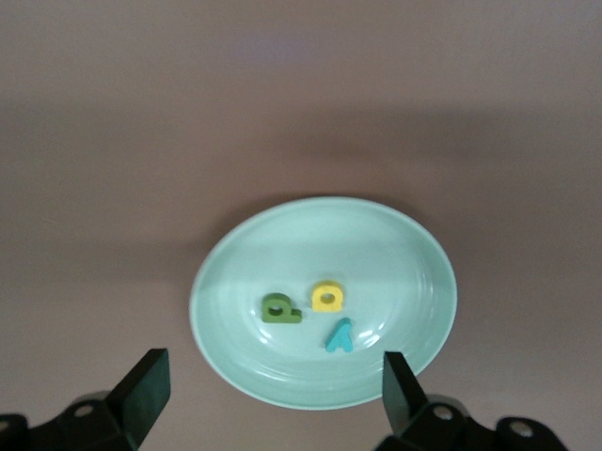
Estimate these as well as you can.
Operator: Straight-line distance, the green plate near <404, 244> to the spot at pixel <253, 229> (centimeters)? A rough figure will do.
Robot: 11cm
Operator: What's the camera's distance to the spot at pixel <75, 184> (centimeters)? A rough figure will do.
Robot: 24cm
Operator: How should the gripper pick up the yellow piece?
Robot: Pinch it gently by its outer sides
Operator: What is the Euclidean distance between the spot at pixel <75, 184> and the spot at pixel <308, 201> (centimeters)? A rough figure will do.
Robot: 16cm
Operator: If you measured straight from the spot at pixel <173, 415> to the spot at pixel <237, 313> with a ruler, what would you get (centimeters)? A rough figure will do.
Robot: 15cm
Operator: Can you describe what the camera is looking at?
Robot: A pale mint-green plate sits on a plain brownish-grey surface, holding three small letter-shaped pieces in green, yellow and blue. Two black gripper fingers reach in from the bottom corners of the view.
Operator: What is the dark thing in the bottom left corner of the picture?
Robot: A black gripper finger
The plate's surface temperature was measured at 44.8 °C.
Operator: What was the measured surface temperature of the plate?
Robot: The plate's surface temperature was measured at 44.8 °C.
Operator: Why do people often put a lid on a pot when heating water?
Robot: A lid keeps heat in, so the water boils sooner.
